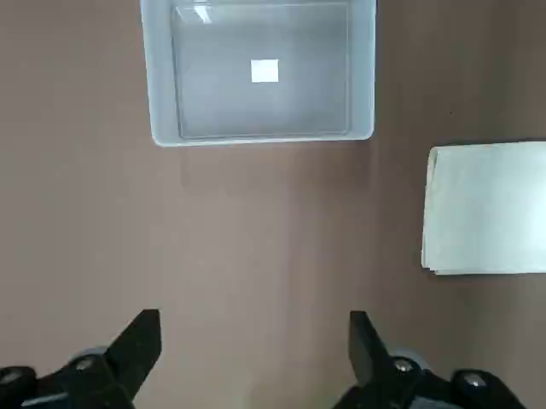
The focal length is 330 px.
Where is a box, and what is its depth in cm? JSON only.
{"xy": [159, 85], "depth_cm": 49.7}
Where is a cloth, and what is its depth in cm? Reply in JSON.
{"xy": [486, 209], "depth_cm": 59.5}
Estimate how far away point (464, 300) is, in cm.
63.4
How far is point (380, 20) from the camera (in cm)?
54.7
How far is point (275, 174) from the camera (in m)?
0.59
